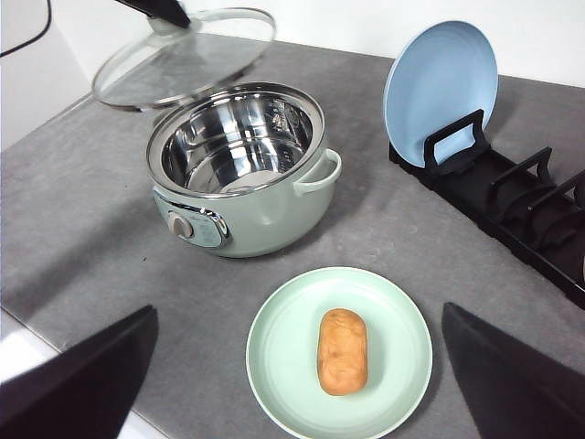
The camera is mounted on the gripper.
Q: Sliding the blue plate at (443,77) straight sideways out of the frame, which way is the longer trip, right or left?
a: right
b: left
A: b
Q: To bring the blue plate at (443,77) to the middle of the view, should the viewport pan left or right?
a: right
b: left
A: a
